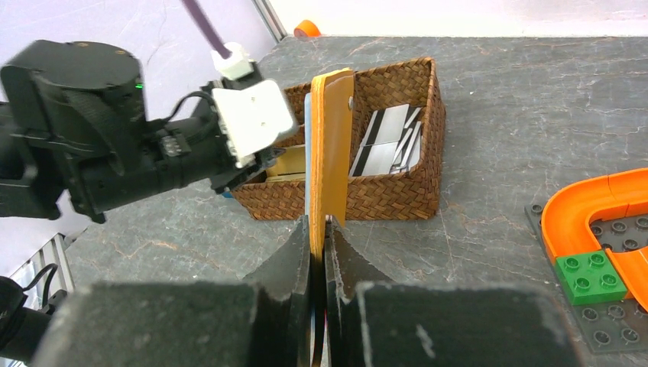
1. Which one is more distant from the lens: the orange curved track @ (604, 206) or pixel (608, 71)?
Pixel (608, 71) is farther.
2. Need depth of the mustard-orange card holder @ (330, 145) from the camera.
Somewhere near 10.8 cm.
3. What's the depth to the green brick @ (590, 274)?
Around 23.8 cm.
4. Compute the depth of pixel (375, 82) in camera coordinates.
45.4 cm.
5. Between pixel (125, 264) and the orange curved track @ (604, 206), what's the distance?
About 62.9 cm.
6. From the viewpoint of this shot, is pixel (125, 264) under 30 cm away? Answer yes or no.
no
